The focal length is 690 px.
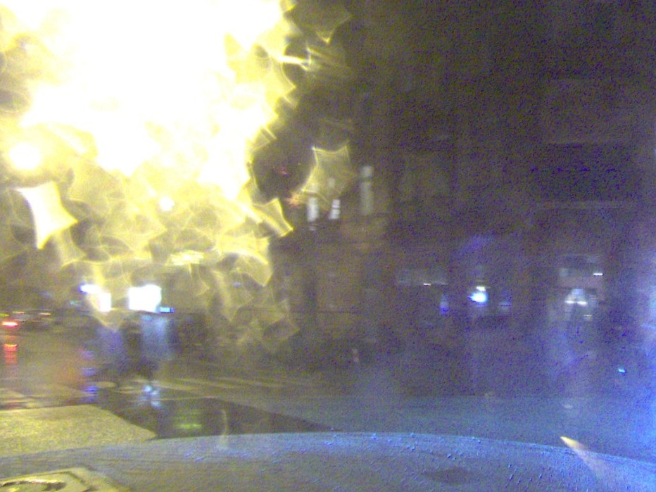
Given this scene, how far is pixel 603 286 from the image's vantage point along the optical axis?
19578 millimetres

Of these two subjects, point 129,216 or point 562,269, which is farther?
point 129,216

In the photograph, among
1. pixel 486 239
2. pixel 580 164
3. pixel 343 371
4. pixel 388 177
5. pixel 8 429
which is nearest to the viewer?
pixel 8 429

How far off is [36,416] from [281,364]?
9568 millimetres

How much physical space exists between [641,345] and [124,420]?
1518 cm

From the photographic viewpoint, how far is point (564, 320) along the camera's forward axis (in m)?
23.1

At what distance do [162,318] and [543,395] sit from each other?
22.5 meters

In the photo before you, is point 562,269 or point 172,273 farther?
point 172,273

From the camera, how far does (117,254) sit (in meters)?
62.1

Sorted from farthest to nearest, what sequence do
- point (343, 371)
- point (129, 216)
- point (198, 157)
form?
point (129, 216) > point (198, 157) > point (343, 371)

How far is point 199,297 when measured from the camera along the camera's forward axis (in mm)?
44468

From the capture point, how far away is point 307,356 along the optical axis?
1991 cm

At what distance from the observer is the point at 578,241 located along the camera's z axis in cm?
1997

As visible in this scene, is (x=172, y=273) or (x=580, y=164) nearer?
(x=580, y=164)

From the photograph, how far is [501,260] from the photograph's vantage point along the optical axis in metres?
24.3

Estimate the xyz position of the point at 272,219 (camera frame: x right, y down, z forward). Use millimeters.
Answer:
(-2675, -1251, 35800)

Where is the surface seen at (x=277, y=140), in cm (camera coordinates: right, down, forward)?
(-136, -284, 2039)

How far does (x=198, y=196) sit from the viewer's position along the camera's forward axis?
44.5 meters

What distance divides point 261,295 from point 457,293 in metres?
16.0

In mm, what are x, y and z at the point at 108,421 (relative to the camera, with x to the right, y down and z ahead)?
(-2830, 2219, 9458)

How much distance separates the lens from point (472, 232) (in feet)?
73.7

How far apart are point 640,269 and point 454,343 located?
5973 mm

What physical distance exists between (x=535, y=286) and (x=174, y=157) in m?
34.3
